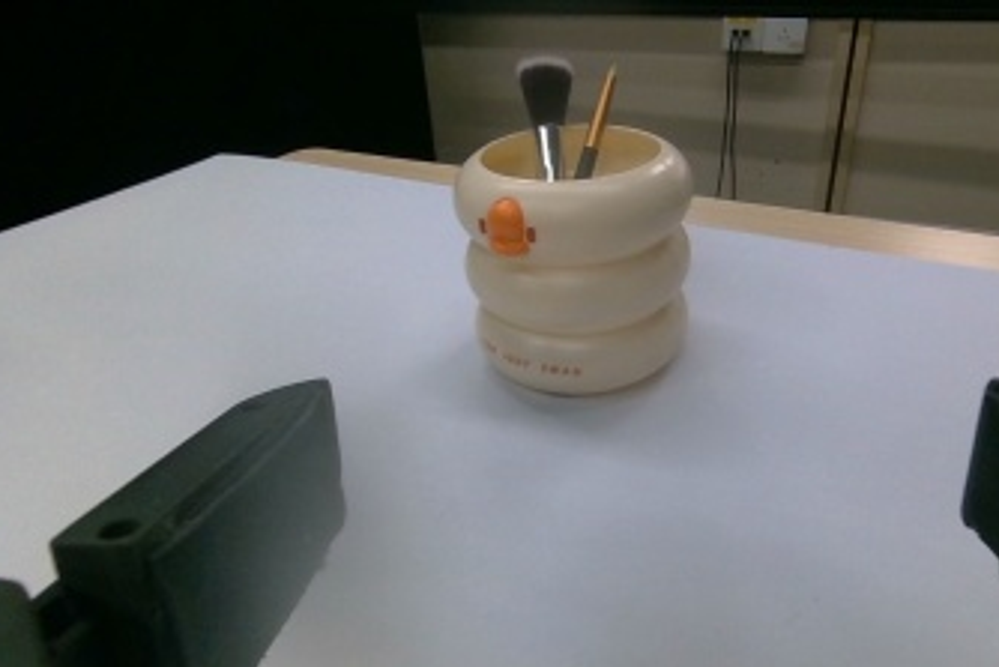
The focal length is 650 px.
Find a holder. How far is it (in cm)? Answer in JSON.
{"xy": [572, 279], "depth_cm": 25.9}
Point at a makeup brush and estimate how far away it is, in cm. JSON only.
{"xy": [542, 106], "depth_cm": 29.4}
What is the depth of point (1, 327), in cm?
37.6
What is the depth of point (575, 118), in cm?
164.1
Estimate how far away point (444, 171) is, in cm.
64.0
